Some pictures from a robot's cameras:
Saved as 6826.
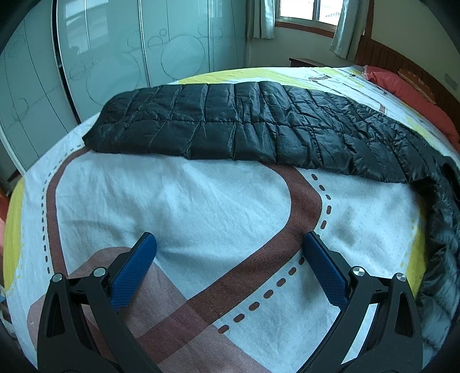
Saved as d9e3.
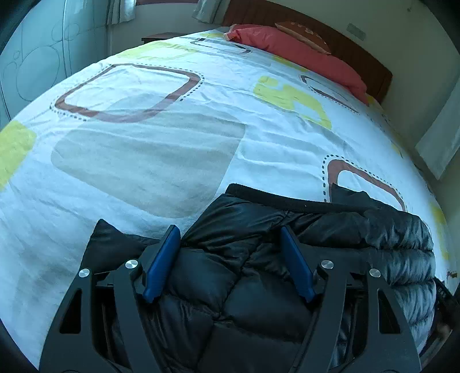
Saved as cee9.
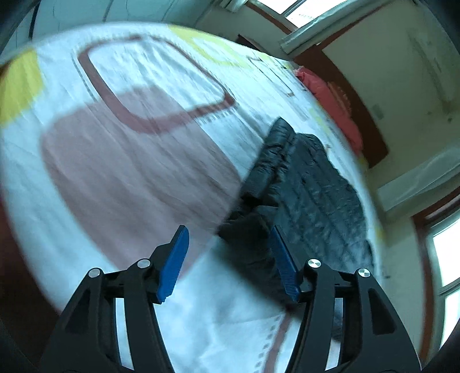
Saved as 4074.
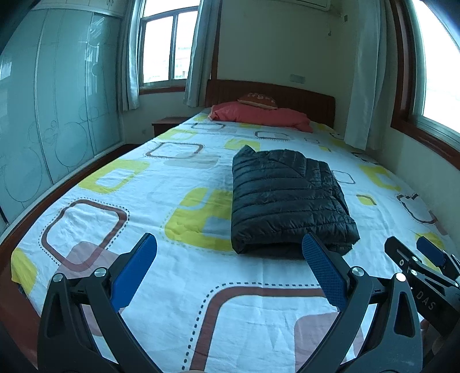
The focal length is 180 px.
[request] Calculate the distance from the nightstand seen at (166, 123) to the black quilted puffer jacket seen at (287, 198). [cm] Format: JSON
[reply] {"result_cm": 166.9}
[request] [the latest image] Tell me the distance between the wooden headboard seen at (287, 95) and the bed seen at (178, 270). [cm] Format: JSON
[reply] {"result_cm": 188.7}
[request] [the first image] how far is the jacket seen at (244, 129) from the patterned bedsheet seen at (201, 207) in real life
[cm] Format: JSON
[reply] {"result_cm": 8.4}
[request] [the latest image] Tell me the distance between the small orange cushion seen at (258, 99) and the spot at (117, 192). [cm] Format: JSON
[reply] {"result_cm": 139.1}
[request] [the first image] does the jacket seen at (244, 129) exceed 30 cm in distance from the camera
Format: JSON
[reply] {"result": false}
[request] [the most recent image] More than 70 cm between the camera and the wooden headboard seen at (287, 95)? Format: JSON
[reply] {"result": true}
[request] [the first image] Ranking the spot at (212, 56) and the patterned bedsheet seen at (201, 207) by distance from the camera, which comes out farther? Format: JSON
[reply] {"result": "spot at (212, 56)"}
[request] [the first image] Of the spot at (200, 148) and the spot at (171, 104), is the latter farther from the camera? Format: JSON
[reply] {"result": true}
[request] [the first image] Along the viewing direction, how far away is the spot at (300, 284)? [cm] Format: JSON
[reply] {"result_cm": 8.5}
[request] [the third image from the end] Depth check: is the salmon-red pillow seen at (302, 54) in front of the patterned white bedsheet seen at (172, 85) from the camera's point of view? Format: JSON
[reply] {"result": false}
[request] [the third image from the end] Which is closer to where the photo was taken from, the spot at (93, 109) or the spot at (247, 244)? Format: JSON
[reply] {"result": "spot at (247, 244)"}
